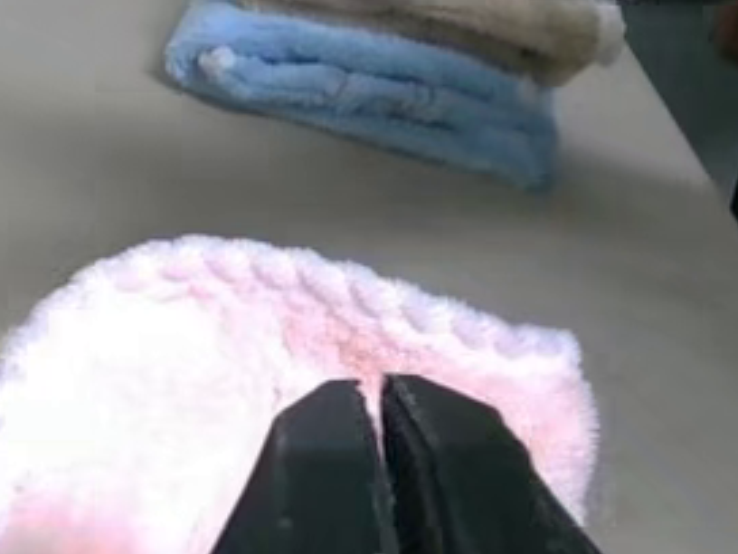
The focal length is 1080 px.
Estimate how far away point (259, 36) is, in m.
0.385
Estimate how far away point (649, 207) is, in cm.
41.2
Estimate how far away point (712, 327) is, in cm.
35.2
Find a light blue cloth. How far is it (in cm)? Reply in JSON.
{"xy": [367, 85], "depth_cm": 38.5}
